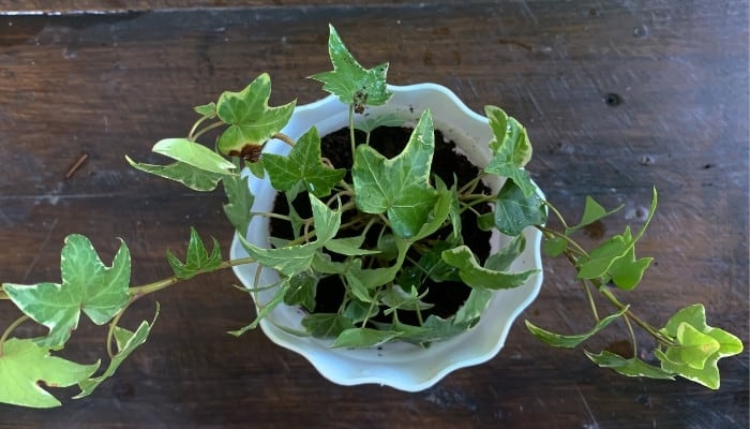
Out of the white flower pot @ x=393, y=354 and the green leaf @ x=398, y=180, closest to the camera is the green leaf.
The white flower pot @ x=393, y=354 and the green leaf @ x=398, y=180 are 15 cm apart.
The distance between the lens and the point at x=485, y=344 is 59 cm.
